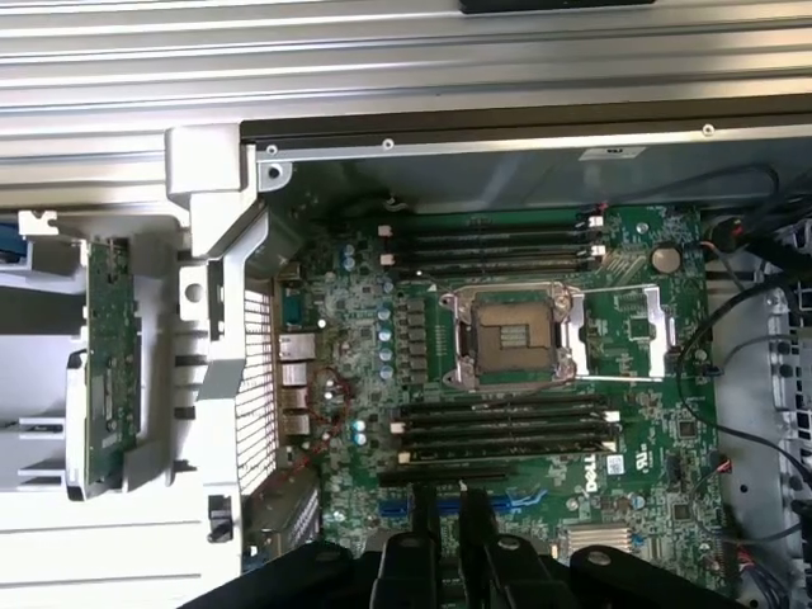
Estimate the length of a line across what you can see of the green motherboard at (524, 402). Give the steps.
True size ~ 25.8 cm
Opposite edges: (311, 408), (676, 398)
Size in the image = sqrt((676 - 311)**2 + (408 - 398)**2) = 365 px
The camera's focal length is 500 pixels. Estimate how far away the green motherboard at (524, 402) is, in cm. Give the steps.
Distance = focal length * true size / size in the image = 500 * 25.8 / 365 = 35.3 cm
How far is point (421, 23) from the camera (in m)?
0.39
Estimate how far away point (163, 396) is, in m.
0.37
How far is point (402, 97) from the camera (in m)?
0.39
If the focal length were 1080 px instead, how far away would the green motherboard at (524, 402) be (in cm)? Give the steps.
Distance = focal length * true size / size in the image = 1080 * 25.8 / 365 = 76.3 cm
